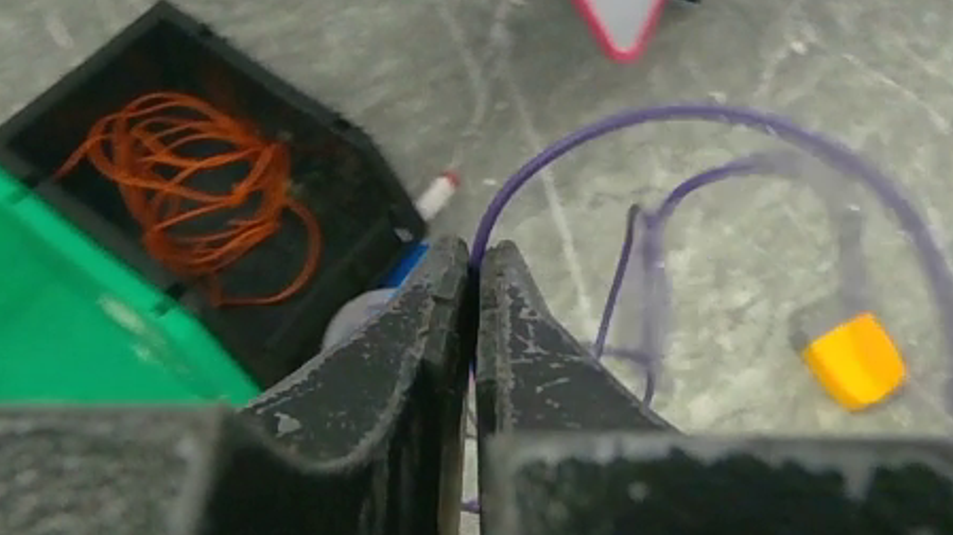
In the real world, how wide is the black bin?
Close to 11.5 cm.
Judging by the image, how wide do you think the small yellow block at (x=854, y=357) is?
About 4.6 cm.
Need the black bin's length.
Looks like 17.6 cm.
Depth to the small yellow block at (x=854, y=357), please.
Around 48.9 cm.
